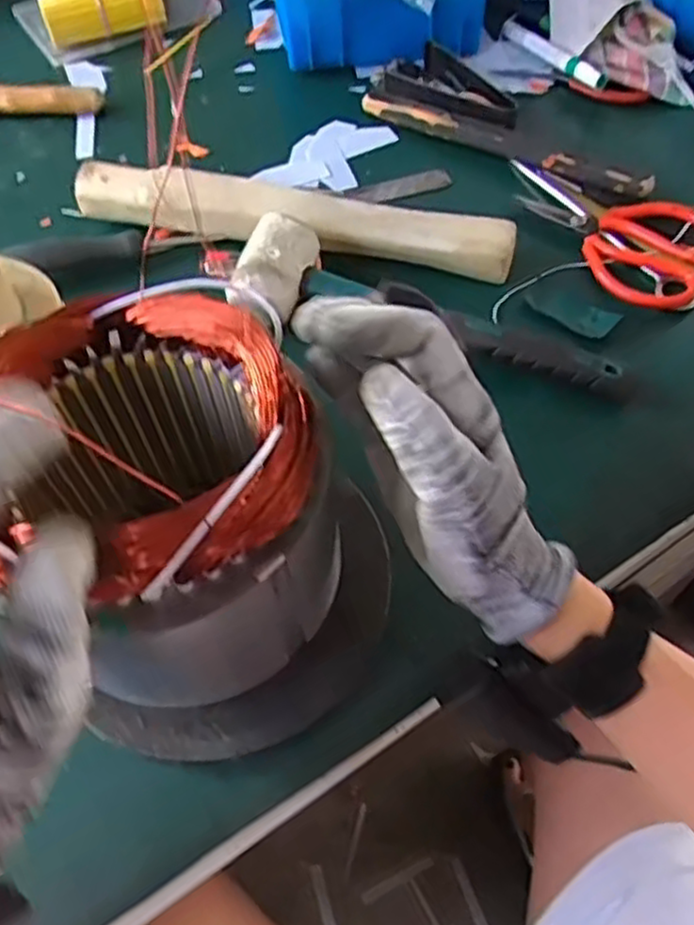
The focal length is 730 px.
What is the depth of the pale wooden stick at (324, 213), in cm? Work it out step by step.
Opposite edges: (75, 185), (515, 253)
Actual span ≈ 34.1 cm
Apparent span = √((515 − 75)² + (253 − 185)²) = 445 px
Distance from the camera = focal length × actual span ÷ apparent span = 730 × 34.1 ÷ 445 = 55.9 cm
